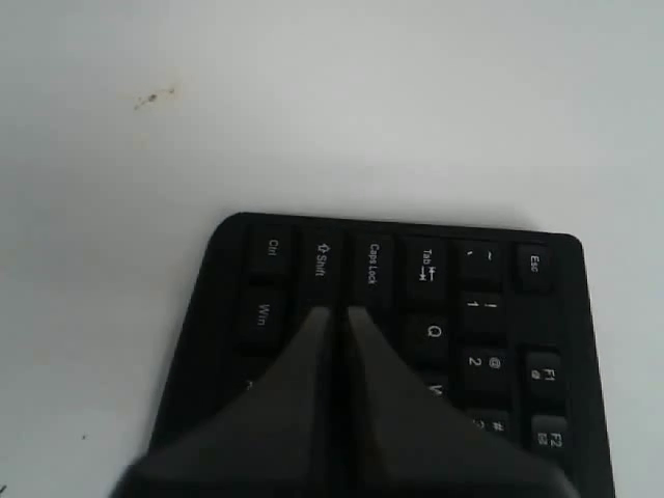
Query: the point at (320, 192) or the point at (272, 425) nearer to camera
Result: The point at (272, 425).
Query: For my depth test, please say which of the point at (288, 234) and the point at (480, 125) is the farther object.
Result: The point at (480, 125).
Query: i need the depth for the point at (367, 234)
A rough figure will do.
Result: 187mm.
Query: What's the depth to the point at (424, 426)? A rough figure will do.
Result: 67mm.
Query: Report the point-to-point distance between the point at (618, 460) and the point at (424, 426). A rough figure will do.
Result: 144mm.
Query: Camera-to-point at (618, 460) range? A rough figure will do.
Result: 172mm.
